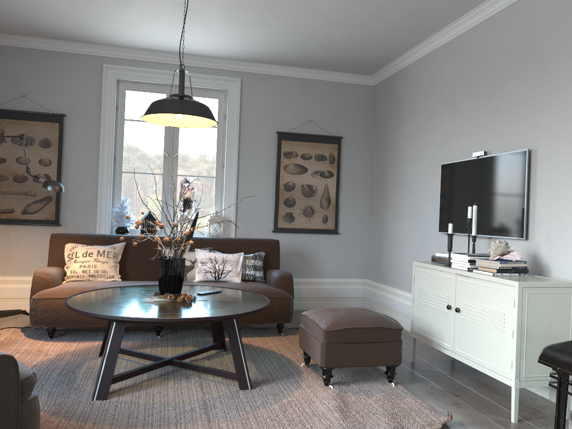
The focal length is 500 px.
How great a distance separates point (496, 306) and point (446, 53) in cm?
251

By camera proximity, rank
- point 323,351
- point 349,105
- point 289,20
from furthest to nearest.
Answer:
point 349,105, point 289,20, point 323,351

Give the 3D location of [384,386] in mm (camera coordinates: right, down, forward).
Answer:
(619, 1098, 3108)

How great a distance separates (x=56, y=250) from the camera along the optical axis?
447 centimetres

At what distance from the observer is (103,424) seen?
240 cm

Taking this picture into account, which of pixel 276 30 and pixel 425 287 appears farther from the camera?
pixel 276 30

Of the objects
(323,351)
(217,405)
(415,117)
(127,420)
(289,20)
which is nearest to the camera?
(127,420)

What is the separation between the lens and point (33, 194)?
4955mm

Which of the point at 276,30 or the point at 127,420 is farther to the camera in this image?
the point at 276,30

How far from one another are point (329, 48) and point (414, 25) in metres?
0.94

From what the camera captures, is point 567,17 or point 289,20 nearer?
point 567,17

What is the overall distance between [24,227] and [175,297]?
2630mm

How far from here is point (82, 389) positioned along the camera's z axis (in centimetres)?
287

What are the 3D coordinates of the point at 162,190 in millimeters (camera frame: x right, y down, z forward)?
(-1327, -221, 5337)

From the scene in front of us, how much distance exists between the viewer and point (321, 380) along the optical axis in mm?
3178

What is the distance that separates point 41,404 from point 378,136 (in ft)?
14.2

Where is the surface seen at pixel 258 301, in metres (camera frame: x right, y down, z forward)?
(-0.18, 0.60, 3.30)

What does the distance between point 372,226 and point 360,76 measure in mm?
1758

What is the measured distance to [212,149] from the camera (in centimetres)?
547

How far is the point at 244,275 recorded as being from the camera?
4.66 m

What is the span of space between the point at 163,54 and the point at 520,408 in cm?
452

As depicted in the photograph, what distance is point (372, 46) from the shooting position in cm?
479

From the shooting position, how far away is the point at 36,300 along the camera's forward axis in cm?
383
